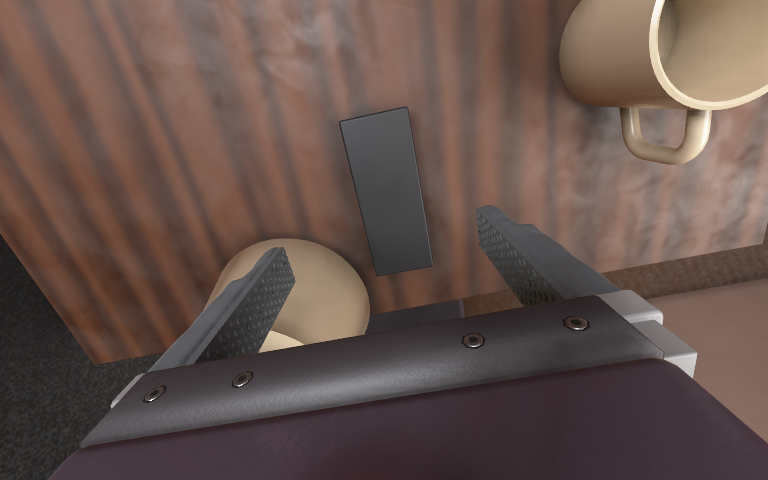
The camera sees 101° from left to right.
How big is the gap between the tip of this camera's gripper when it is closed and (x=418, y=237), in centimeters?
10.4

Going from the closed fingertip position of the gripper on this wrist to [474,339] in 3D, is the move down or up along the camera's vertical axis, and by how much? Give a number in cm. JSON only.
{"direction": "down", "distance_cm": 1.7}

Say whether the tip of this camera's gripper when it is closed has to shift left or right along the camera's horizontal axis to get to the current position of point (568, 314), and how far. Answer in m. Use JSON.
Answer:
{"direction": "right", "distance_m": 0.040}

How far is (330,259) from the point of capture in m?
0.282

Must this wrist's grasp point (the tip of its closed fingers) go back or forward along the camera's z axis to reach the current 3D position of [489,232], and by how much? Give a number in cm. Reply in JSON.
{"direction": "back", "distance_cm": 2.9}

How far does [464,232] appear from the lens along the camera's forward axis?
0.299 meters

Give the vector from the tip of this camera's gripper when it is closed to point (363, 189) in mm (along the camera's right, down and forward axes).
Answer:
(-16, -46, 82)

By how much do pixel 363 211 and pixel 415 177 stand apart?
52 millimetres

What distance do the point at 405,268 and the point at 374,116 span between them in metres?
0.134

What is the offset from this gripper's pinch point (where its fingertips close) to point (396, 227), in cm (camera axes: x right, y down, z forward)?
(1.2, -1.5, 9.5)

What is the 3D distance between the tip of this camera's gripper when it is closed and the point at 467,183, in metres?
0.132

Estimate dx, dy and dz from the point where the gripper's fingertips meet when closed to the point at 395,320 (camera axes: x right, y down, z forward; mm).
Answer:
(37, 247, 811)

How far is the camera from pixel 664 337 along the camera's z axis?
0.232ft

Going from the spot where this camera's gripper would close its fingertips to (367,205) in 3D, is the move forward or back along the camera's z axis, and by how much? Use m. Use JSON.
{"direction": "forward", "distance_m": 0.087}

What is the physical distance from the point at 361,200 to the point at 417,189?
1.89 inches

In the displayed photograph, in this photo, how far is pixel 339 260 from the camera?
0.289 meters

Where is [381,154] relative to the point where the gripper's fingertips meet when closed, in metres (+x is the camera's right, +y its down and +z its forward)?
(-0.001, -0.072, 0.071)

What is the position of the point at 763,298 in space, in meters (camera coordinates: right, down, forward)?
(1.350, 0.208, 1.139)

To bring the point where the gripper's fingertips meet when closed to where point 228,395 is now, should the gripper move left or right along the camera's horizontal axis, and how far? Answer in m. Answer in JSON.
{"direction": "left", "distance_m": 0.031}

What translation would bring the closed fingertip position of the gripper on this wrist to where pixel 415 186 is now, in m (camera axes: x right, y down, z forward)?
(0.028, -0.048, 0.081)
